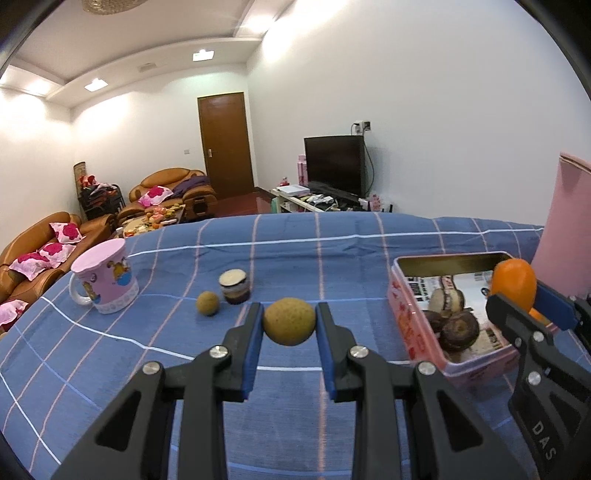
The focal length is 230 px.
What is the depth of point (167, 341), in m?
0.20
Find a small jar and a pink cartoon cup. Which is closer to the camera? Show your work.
Small jar: pixel (235, 284), depth ≈ 25.2 cm
Pink cartoon cup: pixel (103, 270), depth ≈ 22.6 cm
Depths: 22.6 < 25.2
Closer: pink cartoon cup
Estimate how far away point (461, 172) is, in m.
0.86
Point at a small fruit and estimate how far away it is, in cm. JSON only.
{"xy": [208, 302], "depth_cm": 23.9}
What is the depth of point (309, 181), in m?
2.08
